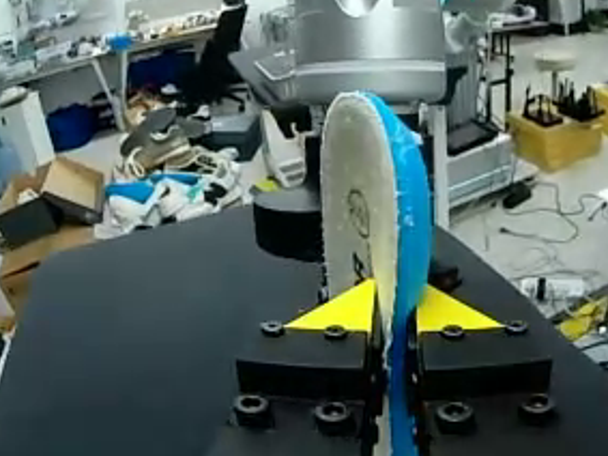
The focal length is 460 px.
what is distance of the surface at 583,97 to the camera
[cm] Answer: Roughly 204.9 cm.
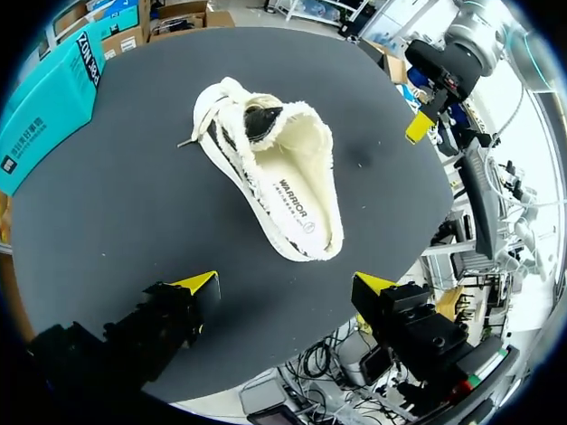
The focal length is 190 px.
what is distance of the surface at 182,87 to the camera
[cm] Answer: Roughly 23.4 cm.
